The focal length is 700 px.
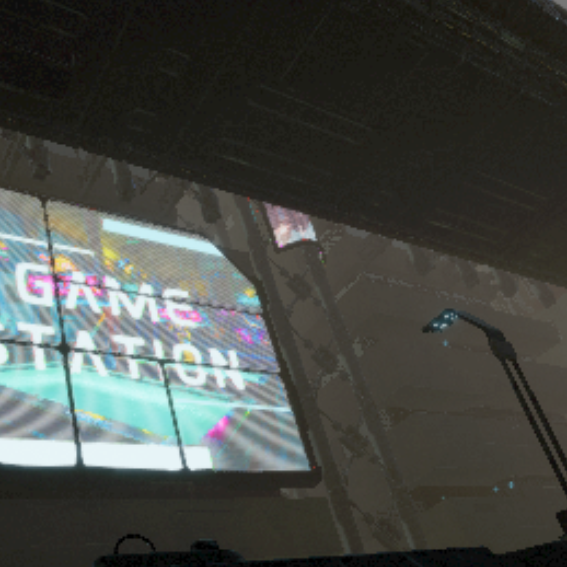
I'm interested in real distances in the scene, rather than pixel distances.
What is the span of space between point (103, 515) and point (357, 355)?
13.9 m

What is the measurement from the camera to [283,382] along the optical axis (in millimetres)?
19591

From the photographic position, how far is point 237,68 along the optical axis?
41.1 ft

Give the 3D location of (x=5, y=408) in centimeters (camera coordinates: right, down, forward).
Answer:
(-581, 261, 1396)

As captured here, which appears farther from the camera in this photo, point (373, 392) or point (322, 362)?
point (373, 392)

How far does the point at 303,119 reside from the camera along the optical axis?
1385 cm

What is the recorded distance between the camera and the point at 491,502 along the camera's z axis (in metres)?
22.2

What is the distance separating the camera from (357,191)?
52.2 ft

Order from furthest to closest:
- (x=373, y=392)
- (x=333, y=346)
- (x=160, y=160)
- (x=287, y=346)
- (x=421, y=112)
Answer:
1. (x=333, y=346)
2. (x=373, y=392)
3. (x=287, y=346)
4. (x=421, y=112)
5. (x=160, y=160)

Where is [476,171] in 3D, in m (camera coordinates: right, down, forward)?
(4.20, -2.35, 16.57)

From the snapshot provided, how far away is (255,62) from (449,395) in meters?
16.1

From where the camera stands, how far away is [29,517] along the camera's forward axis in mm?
13018

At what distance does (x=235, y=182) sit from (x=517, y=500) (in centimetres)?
1526

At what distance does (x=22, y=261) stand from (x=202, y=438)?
615 centimetres

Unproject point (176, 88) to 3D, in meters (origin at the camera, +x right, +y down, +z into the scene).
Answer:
(-1.87, -3.24, 12.45)

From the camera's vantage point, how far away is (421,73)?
1386 cm

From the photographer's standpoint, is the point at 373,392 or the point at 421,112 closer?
the point at 421,112

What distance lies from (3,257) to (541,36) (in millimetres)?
12463

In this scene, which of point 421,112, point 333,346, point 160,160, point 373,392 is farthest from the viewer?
point 333,346

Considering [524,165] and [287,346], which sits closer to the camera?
[524,165]

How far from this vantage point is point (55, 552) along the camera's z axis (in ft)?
42.2

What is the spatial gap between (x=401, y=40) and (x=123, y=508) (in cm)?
1056

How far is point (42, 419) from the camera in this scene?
14313mm
